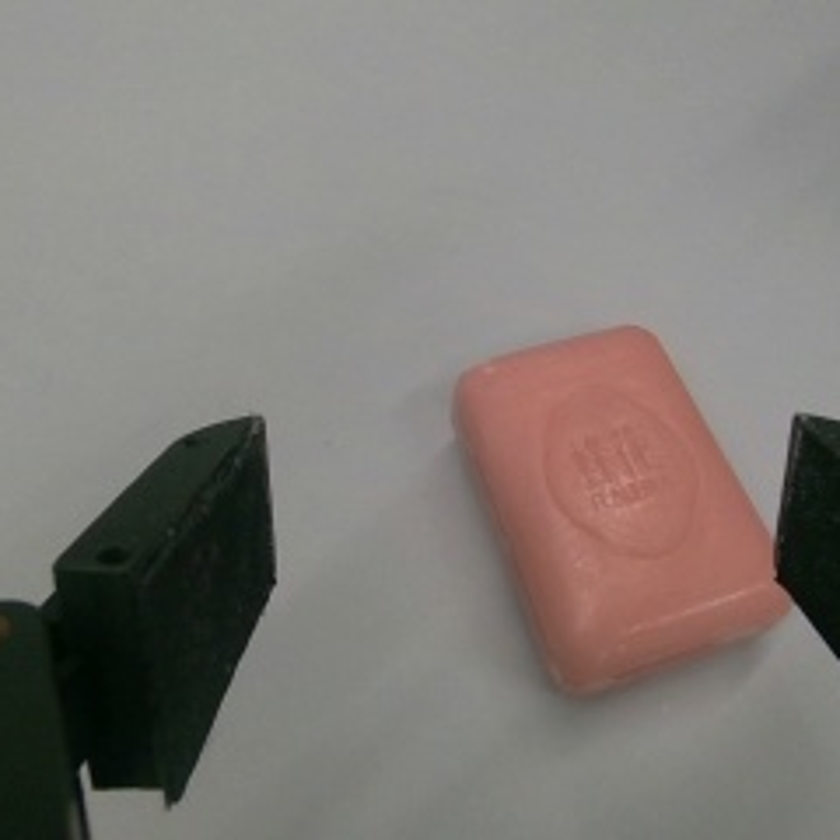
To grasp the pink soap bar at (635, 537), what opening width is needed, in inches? 2.0
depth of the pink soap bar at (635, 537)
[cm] 15.6
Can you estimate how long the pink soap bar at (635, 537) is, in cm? 7.4
